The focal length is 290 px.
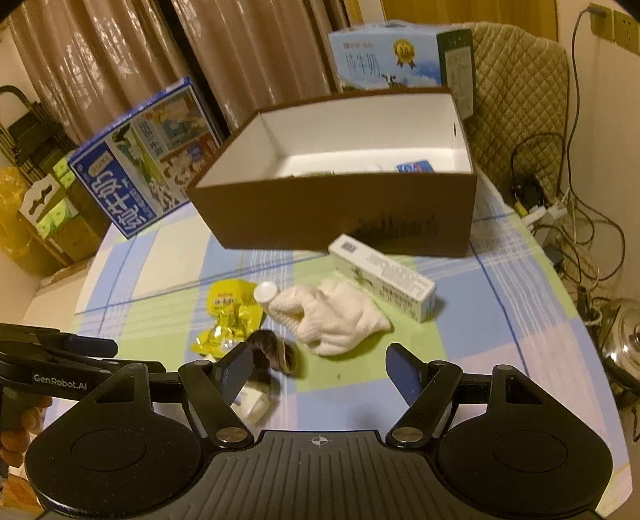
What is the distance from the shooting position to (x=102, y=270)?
516 millimetres

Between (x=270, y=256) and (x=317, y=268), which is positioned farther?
(x=270, y=256)

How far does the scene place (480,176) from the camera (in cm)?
39.7

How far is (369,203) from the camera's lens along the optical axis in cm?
29.4

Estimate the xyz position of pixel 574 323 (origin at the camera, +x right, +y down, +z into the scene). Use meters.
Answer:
(0.267, 0.050, 0.228)

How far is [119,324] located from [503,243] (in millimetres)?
572

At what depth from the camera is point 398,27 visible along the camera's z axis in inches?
15.74

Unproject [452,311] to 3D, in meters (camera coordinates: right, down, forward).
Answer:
(0.136, 0.037, 0.287)

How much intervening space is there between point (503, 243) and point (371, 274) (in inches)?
6.95

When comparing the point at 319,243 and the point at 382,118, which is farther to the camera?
the point at 382,118

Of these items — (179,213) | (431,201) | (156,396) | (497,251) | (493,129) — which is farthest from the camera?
(493,129)

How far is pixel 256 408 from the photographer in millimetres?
256

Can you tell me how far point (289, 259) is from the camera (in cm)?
39.3

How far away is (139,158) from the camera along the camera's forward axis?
0.45 meters

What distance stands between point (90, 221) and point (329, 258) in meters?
1.22

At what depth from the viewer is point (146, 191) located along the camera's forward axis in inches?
19.63

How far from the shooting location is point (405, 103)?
0.40 meters

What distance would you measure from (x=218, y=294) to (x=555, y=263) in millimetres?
717

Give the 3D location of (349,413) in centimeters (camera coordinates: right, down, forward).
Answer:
(2.7, 12.4, 25.1)

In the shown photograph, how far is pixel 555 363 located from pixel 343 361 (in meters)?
0.22

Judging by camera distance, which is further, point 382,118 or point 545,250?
point 545,250

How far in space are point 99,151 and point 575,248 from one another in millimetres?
1136

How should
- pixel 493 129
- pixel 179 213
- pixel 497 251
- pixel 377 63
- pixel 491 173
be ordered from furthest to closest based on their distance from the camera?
pixel 491 173 > pixel 493 129 > pixel 179 213 > pixel 377 63 > pixel 497 251
